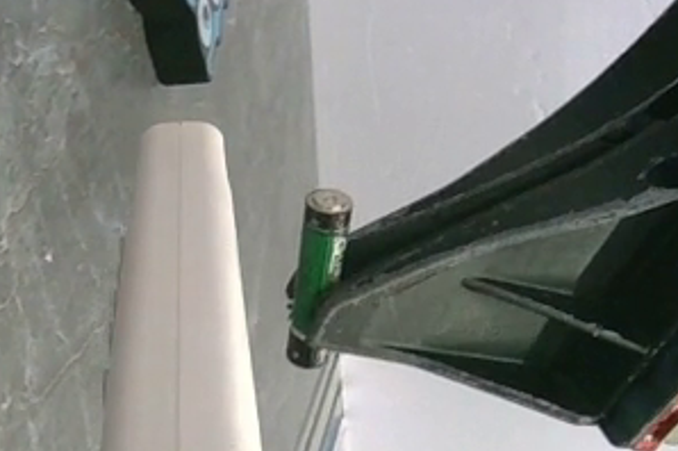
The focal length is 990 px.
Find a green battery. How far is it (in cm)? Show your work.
Position in the image: (328, 203)
Opposite edges: (302, 366), (331, 190)
Size in the image = sqrt((331 - 302)^2 + (366 - 190)^2) = 178 px
Physical size ≈ 3.9 cm
Distance = focal length * physical size / size in the image = 990 * 3.9 / 178 = 21.7 cm
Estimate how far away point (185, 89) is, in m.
0.376
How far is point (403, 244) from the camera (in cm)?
21.2
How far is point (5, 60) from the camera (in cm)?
23.3
